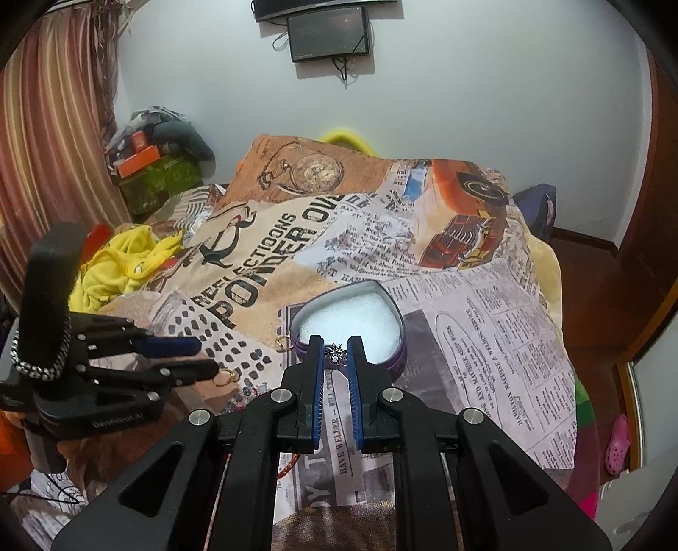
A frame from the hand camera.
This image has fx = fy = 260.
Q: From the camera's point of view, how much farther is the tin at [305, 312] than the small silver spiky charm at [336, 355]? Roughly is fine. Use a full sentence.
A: Relative to the camera, the tin at [305, 312] is deeper than the small silver spiky charm at [336, 355] by 0.09 m.
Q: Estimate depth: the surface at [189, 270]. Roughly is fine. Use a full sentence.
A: In camera coordinates, the surface at [189, 270] has a depth of 0.32 m.
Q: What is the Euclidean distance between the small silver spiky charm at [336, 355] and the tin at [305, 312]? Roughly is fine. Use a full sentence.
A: A string stretched from the small silver spiky charm at [336, 355] to the tin at [305, 312] would measure 0.09 m.
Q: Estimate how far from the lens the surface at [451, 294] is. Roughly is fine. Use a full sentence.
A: The camera sees the surface at [451, 294] at a depth of 0.26 m.
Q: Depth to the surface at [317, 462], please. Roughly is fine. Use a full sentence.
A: The distance from the camera to the surface at [317, 462] is 0.15 m.
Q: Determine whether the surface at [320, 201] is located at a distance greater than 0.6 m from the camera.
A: no
